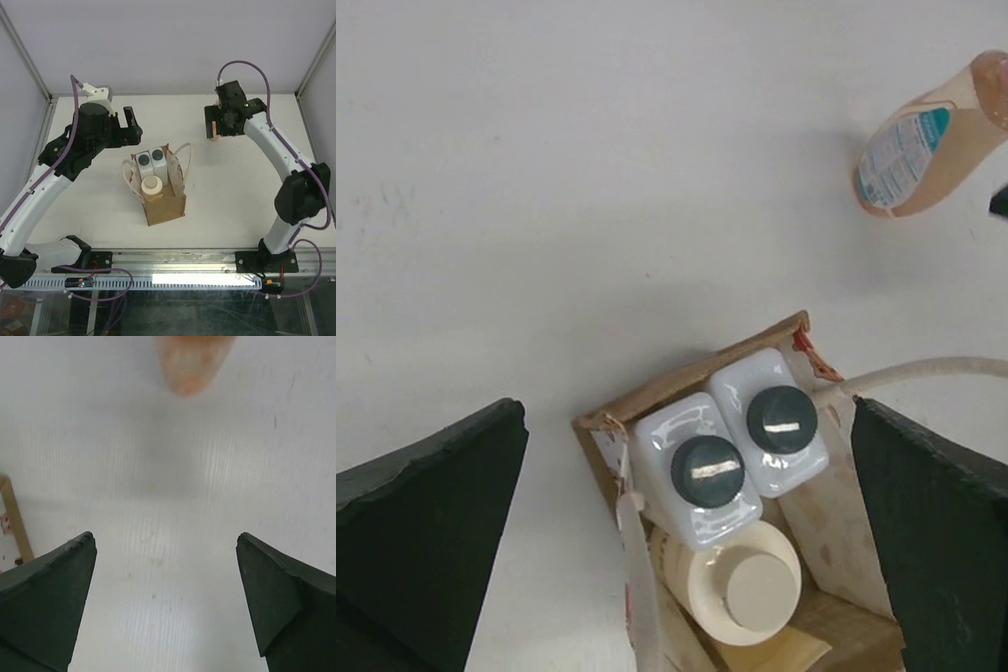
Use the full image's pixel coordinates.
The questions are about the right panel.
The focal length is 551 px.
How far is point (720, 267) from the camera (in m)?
0.48
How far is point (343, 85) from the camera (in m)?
0.43
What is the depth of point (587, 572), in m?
0.41
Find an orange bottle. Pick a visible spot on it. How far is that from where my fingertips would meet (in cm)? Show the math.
Where the fingertips would meet: pixel (690, 408), depth ≈ 14.9 cm
Orange bottle: pixel (927, 133), depth ≈ 43.2 cm
Forward = object depth - fingertip depth = 43.2 - 14.9 = 28.3 cm
Right of the fingertips ≈ 18.9 cm
Down from the fingertips ≈ -18.3 cm
Distance = √(forward² + right² + down²) = √(28.3² + 18.9² + (-18.3)²) = 38.6 cm
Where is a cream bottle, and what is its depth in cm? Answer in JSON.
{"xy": [757, 589], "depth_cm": 28.8}
